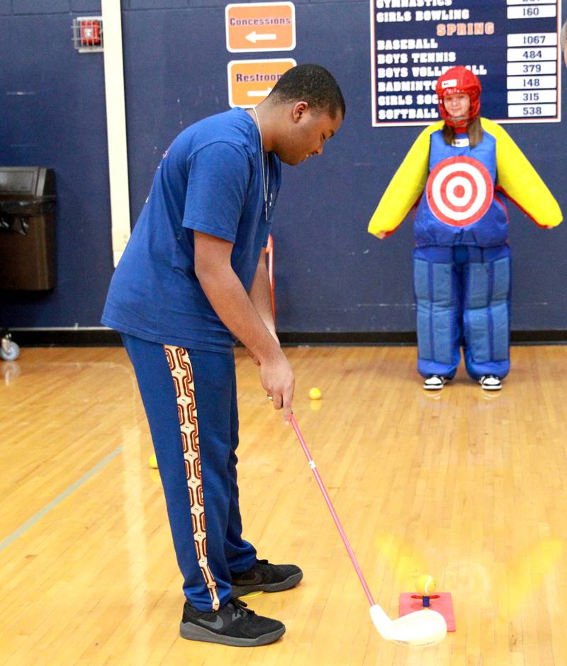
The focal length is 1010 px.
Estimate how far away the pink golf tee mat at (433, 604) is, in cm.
254.9
